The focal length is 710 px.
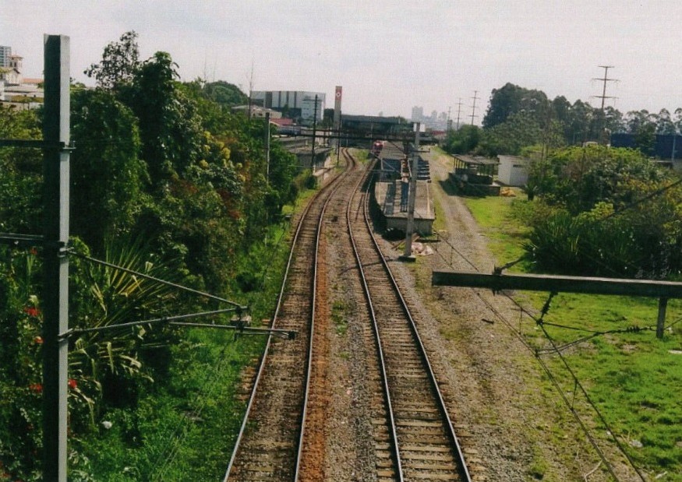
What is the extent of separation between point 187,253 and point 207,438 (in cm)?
653

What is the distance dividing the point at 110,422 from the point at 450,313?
11329 millimetres

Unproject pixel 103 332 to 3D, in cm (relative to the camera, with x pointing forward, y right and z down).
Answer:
(1261, -423, 164)

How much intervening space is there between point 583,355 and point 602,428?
437 centimetres

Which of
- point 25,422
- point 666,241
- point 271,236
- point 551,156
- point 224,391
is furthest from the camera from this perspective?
point 551,156

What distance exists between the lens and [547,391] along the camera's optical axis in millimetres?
15016

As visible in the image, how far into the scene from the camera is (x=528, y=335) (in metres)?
18.8

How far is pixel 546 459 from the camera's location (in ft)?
39.3

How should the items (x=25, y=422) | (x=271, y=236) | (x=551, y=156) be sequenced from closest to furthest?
(x=25, y=422) → (x=271, y=236) → (x=551, y=156)

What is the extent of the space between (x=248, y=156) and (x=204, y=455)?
1818 centimetres

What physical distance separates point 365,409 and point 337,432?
114cm

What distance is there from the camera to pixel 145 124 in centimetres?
1995

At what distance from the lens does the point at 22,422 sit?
945 cm

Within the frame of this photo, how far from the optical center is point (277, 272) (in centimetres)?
2483

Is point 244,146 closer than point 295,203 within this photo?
Yes

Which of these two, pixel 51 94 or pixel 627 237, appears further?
pixel 627 237

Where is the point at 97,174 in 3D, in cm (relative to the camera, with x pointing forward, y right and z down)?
(1471, -505, -139)

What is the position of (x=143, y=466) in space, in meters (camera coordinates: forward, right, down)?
(11.06, -3.08, 3.53)

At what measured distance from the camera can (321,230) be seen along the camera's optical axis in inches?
1348

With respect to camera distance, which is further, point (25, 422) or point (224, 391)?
point (224, 391)

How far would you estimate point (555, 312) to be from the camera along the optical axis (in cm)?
2130

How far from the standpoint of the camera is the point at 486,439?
1260 cm

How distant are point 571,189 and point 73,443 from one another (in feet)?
109
